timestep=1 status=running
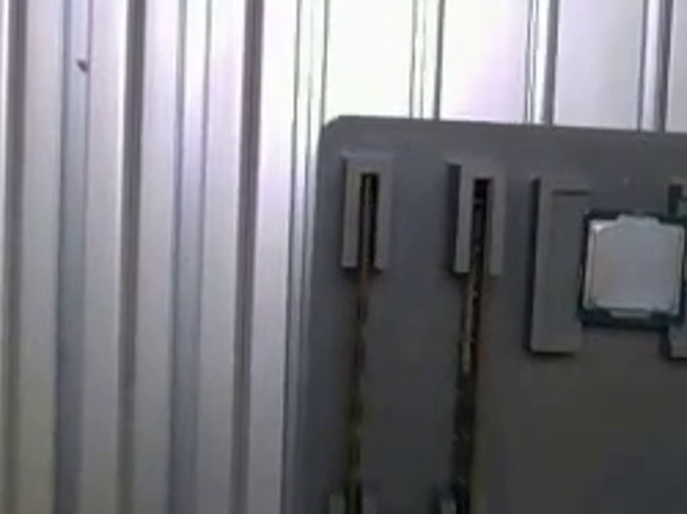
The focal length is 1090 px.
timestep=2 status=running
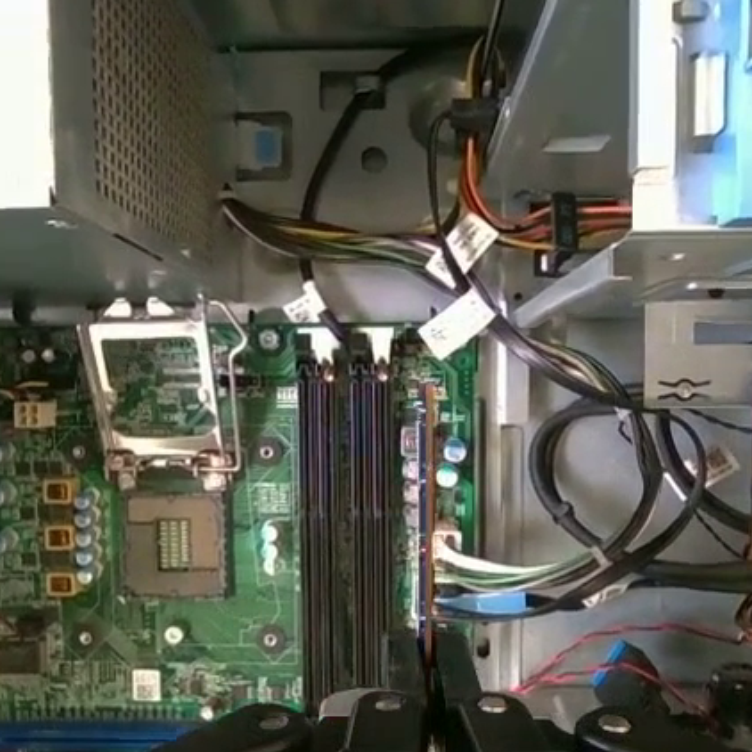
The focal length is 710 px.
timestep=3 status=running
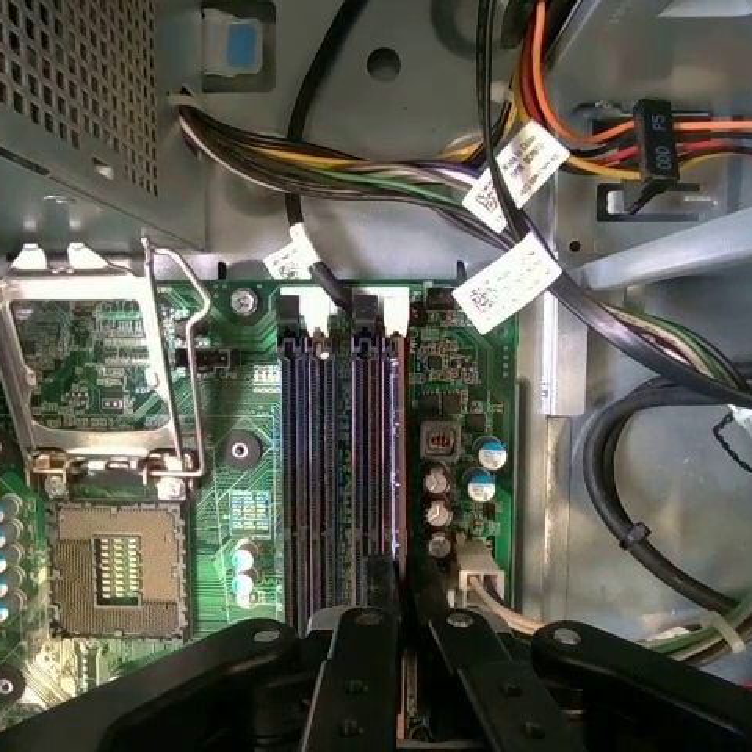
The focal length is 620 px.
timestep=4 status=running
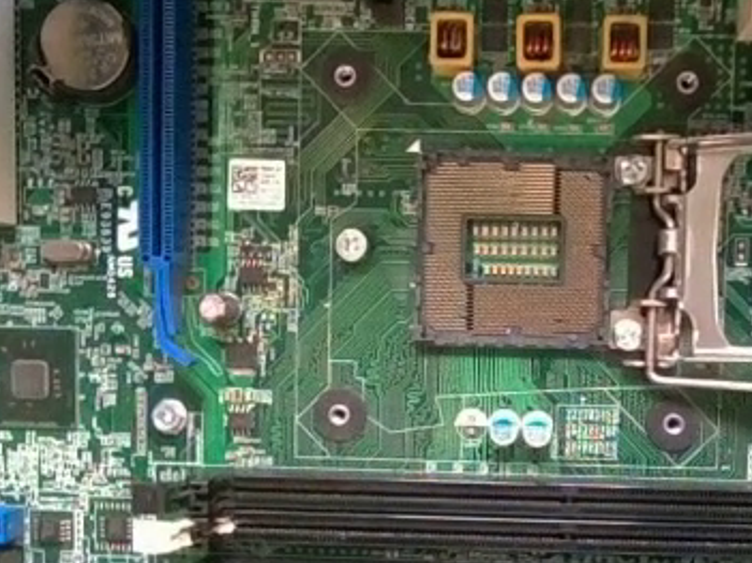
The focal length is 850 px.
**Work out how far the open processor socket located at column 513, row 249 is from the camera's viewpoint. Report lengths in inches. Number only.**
7.4

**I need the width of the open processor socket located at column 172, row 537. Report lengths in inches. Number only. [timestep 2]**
1.6

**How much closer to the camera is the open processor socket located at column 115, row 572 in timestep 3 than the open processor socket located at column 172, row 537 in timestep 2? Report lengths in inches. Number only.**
3.6

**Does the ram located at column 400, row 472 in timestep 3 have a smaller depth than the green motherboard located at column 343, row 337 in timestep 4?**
Yes

